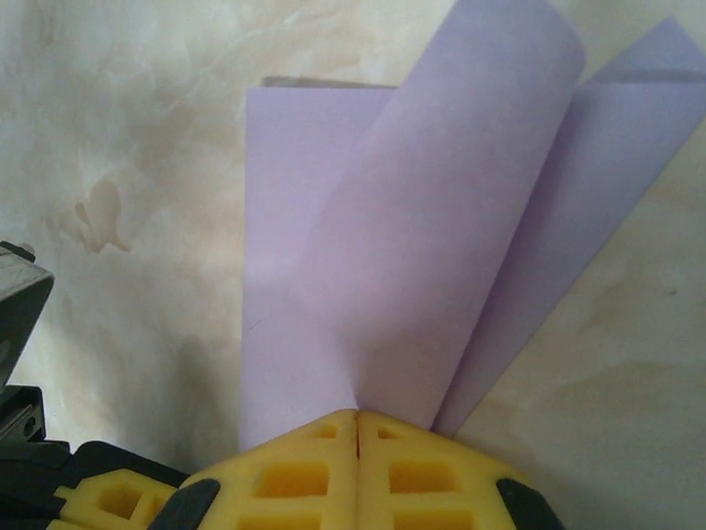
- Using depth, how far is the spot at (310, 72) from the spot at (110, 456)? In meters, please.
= 0.121
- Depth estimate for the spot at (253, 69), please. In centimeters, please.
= 10.3
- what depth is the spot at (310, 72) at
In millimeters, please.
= 92
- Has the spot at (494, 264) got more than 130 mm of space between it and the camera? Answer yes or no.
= No
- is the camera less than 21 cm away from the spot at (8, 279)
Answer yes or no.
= Yes
